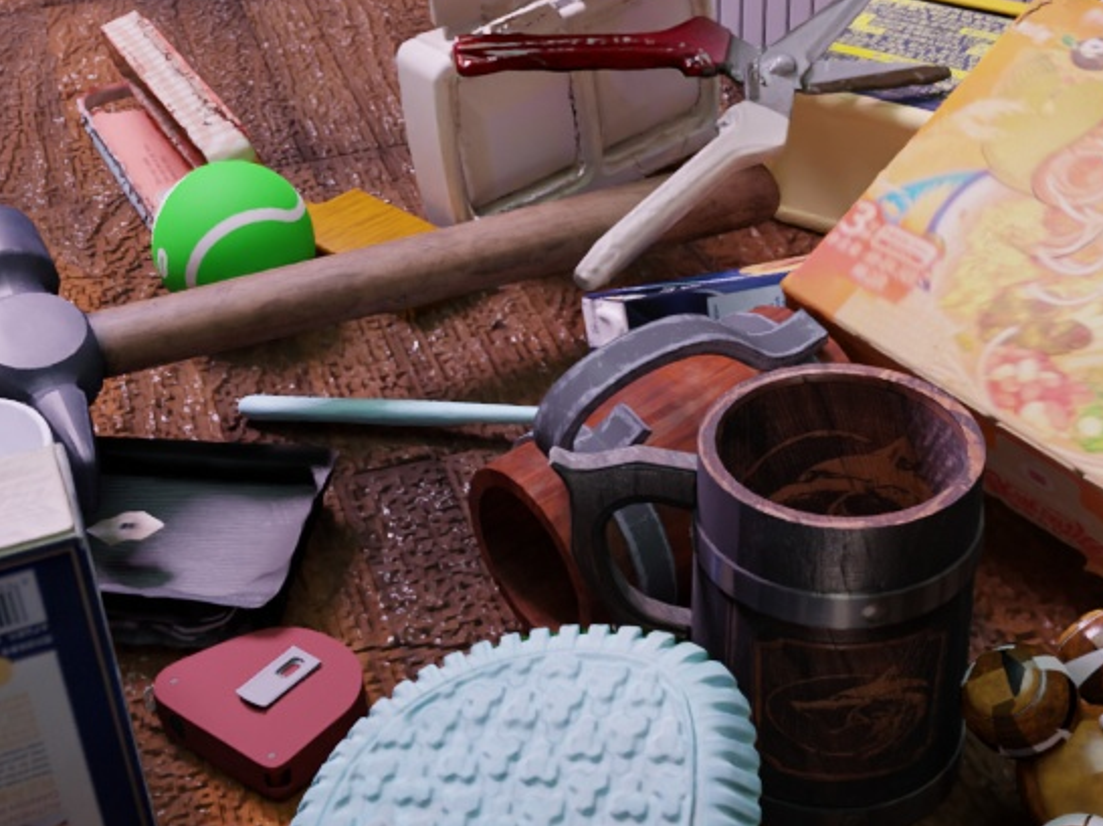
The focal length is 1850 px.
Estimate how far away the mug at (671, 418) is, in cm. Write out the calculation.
Opposite edges: (796, 309), (524, 623)
Real size ≈ 12.8 cm
Size in the image = √((796 − 524)² + (623 − 309)²) = 415 px
Depth = focal length × real size / size in the image = 1850 × 12.8 / 415 = 57.1 cm
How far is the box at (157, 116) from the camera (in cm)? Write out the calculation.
Opposite edges: (101, 26), (189, 171)
Real size ≈ 7.8 cm
Size in the image = √((189 − 101)² + (171 − 26)²) = 170 px
Depth = focal length × real size / size in the image = 1850 × 7.8 / 170 = 84.9 cm
